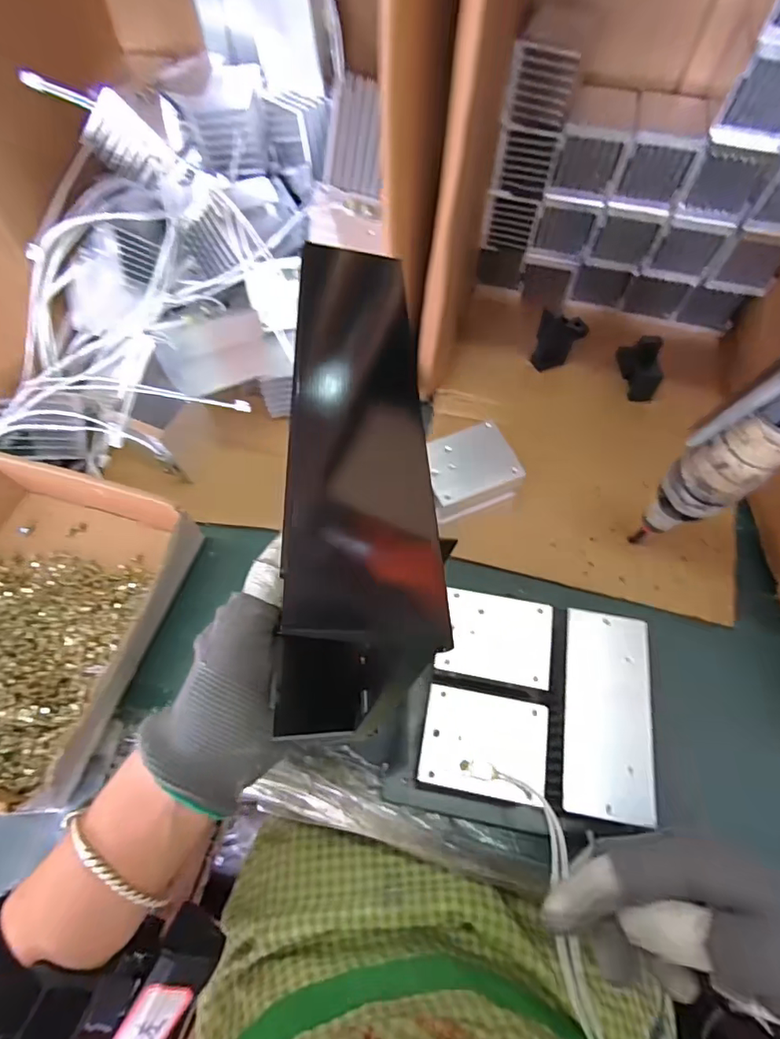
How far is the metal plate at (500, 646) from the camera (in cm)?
33.1
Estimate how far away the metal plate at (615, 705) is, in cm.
30.8
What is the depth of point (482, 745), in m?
0.298
